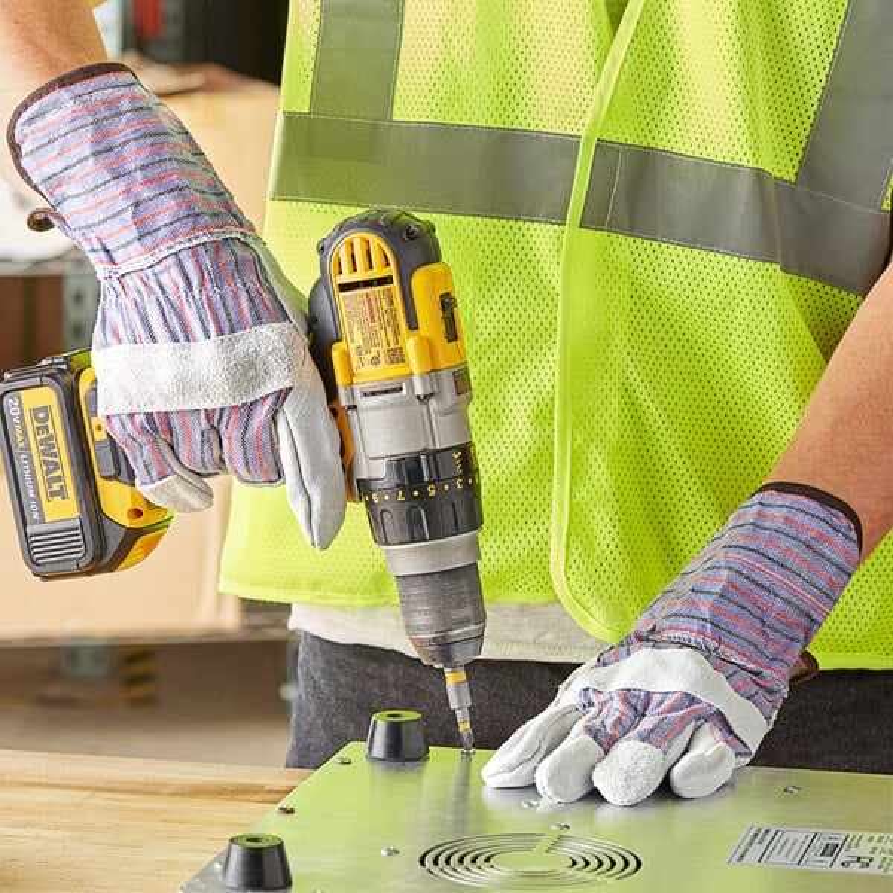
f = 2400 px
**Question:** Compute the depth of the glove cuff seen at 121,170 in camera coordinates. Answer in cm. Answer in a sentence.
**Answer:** From the viewpoint of this photo, the glove cuff seen at 121,170 is 113.2 cm away.

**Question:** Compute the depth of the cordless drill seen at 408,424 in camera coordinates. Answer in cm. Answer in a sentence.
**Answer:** From the viewpoint of this photo, the cordless drill seen at 408,424 is 112.9 cm away.

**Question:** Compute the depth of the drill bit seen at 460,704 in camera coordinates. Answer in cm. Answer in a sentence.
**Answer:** From the viewpoint of this photo, the drill bit seen at 460,704 is 117.1 cm away.

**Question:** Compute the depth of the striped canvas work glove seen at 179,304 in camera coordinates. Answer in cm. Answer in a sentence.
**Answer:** From the viewpoint of this photo, the striped canvas work glove seen at 179,304 is 112.8 cm away.

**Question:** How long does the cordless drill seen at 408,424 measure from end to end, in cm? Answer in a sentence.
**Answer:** End to end, the cordless drill seen at 408,424 spans about 25.5 cm.

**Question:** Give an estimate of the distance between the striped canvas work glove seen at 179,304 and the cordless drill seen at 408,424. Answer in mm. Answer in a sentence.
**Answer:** The striped canvas work glove seen at 179,304 and the cordless drill seen at 408,424 are 122 mm apart.

